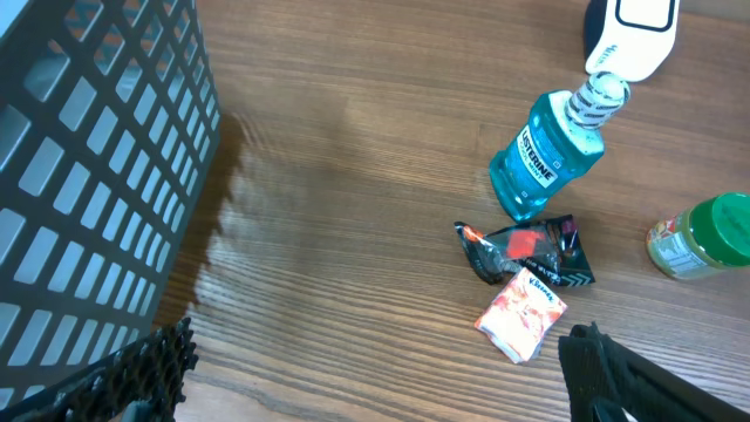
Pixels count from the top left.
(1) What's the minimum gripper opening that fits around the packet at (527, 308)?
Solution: approximately 7.3 cm
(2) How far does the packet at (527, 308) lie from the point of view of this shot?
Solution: approximately 34.7 cm
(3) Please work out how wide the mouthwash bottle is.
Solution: approximately 6.6 cm
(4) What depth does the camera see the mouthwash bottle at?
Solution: approximately 31.5 cm
